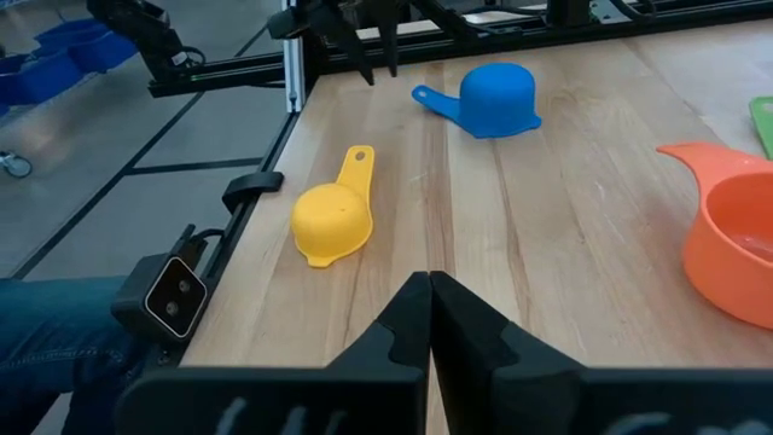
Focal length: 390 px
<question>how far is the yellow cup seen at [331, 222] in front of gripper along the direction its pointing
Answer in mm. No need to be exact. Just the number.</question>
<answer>173</answer>
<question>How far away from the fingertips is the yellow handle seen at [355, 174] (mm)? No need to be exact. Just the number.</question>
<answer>261</answer>
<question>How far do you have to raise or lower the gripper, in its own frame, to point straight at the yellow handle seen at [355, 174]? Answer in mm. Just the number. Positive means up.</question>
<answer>-33</answer>
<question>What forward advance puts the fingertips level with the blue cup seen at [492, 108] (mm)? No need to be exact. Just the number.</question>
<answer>281</answer>
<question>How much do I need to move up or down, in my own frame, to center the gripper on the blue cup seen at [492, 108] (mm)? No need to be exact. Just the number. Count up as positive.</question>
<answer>25</answer>
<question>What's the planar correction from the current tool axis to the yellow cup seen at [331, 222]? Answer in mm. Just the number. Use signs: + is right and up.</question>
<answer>(-52, -48)</answer>
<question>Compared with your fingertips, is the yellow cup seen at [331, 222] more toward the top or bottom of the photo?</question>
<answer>top</answer>
